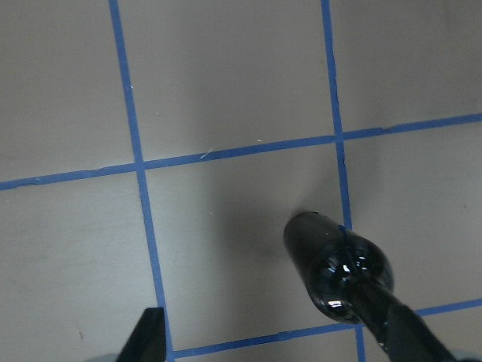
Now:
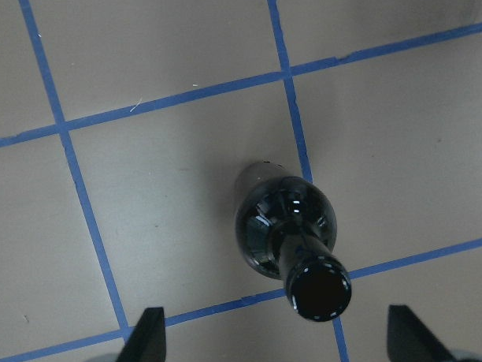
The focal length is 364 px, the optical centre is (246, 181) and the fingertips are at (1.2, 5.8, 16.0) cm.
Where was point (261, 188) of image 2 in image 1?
[331, 244]
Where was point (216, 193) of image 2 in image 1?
[267, 235]
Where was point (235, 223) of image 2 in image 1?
[302, 269]
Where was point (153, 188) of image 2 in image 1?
[211, 226]
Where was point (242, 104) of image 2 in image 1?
[297, 160]
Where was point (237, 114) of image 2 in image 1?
[292, 169]
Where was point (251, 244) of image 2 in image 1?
[322, 289]
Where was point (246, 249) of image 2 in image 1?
[316, 292]
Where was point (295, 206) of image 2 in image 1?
[362, 261]
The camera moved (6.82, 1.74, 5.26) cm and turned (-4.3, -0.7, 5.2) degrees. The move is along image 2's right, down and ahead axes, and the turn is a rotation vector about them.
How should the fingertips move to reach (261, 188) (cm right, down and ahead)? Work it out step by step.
Same point in image 1: (331, 244)
Lens distortion: small
With the camera's turn undone = (331, 244) rotated by (4.3, 0.7, -5.2) degrees = (339, 208)
Disparity in x = 339 − 261 = 78 px
Pixels from centre = 339 − 246 = 93 px
Depth = (focal length × move right − pixels from centre × move ahead) / disparity = (364 × 6.82 − 93 × 5.26) / 78 = (2482.48 − 489.18) / 78 = 1993.3 / 78 = 25.6 cm
Right of the camera = (x − centre x) × depth / focal length = (261 − 246) × 25.6 / 364 = 1.1 cm
Down from the camera = (y − centre y) × depth / focal length = (188 − 181) × 25.6 / 364 = 0.5 cm
From the fingertips = (right, down, depth) − fingertips = (1.1, 0.5, 25.6) − (1.2, 5.8, 16.0) = (-0.1, -5.3, 9.6) cm
If I closed now, would that point be between the fingertips? no
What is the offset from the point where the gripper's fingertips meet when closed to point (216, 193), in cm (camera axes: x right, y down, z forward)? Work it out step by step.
Same point in image 1: (267, 235)
Lens distortion: small
With the camera's turn undone = (267, 235) rotated by (4.3, 0.7, -5.2) degrees = (275, 205)
Disparity in x = 275 − 216 = 59 px
Pixels from centre = 275 − 246 = 29 px
Depth = (focal length × move right − pixels from centre × move ahead) / disparity = (364 × 6.82 − 29 × 5.26) / 59 = (2482.48 − 152.54) / 59 = 2329.94 / 59 = 39.5 cm
Right of the camera = (x − centre x) × depth / focal length = (216 − 246) × 39.5 / 364 = -3.3 cm
Down from the camera = (y − centre y) × depth / focal length = (193 − 181) × 39.5 / 364 = 1.3 cm
From the fingertips = (right, down, depth) − fingertips = (-3.3, 1.3, 39.5) − (1.2, 5.8, 16.0) = (-4.5, -4.5, 23.5) cm
If I closed now, would that point be between the fingertips? no
